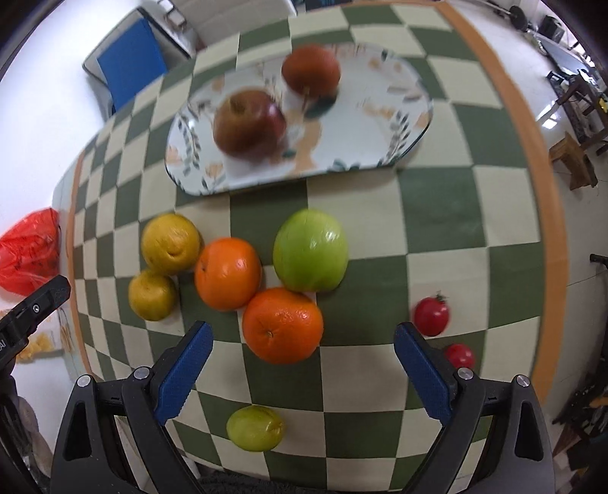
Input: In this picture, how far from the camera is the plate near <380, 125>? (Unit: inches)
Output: The depth is 7 in.
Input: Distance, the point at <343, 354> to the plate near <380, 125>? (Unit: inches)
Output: My estimate is 8 in.
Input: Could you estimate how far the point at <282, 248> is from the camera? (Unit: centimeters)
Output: The point at <282, 248> sits about 16 cm away.
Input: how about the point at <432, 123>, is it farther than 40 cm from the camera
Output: no
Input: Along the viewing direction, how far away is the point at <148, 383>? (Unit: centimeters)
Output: Roughly 6 cm from the viewpoint.
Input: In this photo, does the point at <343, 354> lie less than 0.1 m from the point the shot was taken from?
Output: no
